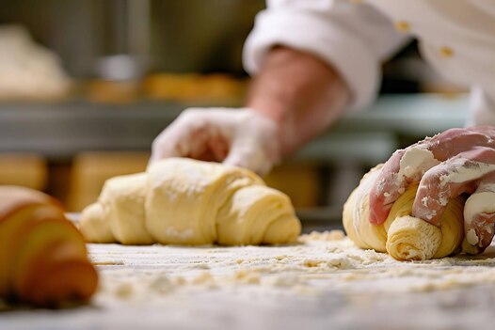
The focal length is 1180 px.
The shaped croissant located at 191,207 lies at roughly 76.5 centimeters from the camera.
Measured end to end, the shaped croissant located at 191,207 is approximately 13.5 centimeters.
